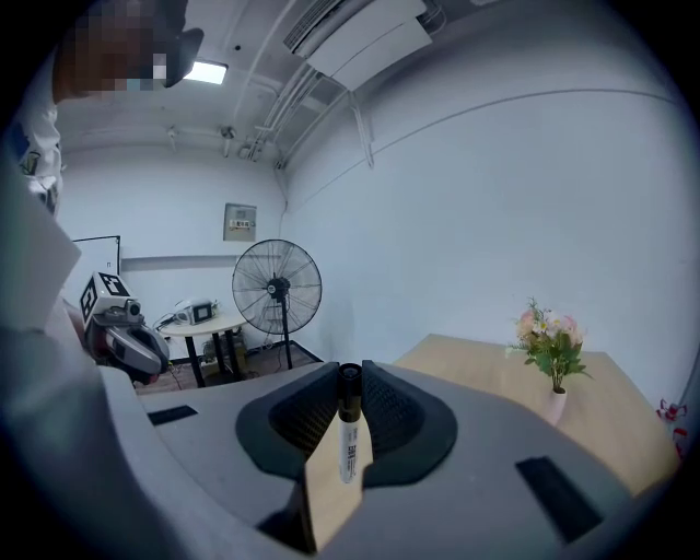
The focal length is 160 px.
(1) Where along the depth axis is the point at (225, 167), counting from the camera?
A: 3 ft
B: 19 ft
C: 11 ft
D: 6 ft
Solution: D: 6 ft
(2) Depth to the point at (406, 257), please. A rough figure will do.
Solution: 3 ft
(3) distance camera the point at (221, 185)
A: 10 ft
B: 6 ft
C: 2 ft
D: 4 ft
Solution: B: 6 ft
(4) How far into the scene is the point at (461, 310), counting from the camera?
A: 4 ft
B: 3 ft
Solution: B: 3 ft
(5) The point at (253, 159) vs the point at (349, 341): is the first one nearer the camera?
A: No
B: Yes
Solution: A: No
(6) The point at (225, 167) is how far from the point at (406, 257)?
A: 6 ft
B: 9 ft
C: 4 ft
D: 3 ft
Solution: B: 9 ft
(7) If I'm looking through this camera, how far away is the point at (364, 334)?
A: 14 ft
B: 8 ft
C: 5 ft
Solution: C: 5 ft
